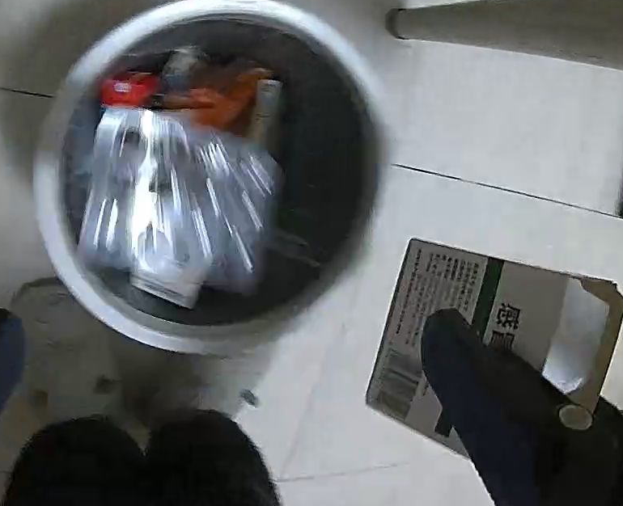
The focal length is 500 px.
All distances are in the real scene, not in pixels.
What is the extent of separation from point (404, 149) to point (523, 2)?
0.305 meters

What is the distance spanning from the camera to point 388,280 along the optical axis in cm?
75.8

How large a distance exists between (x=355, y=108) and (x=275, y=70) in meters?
0.084

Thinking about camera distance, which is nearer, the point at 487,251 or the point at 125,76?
the point at 125,76

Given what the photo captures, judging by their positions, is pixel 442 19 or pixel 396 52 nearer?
pixel 442 19

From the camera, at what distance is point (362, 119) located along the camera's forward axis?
13.69 inches

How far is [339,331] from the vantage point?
2.484ft

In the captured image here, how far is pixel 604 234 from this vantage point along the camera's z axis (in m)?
1.009

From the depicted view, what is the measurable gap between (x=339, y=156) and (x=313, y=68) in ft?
0.252

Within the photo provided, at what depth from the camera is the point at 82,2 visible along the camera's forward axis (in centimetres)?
43.3

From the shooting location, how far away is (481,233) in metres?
0.810

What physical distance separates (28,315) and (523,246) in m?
0.818

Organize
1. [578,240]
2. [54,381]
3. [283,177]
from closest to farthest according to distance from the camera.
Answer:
1. [283,177]
2. [54,381]
3. [578,240]

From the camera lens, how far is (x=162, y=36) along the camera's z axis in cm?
28.7

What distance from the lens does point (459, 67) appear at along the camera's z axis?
665 millimetres

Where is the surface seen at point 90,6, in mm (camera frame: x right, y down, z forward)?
(-230, -259, 439)

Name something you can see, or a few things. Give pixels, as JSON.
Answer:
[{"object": "clear plastic bag", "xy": [176, 203]}]

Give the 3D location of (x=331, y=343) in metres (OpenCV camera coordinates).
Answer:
(0.033, 0.140, 0.760)
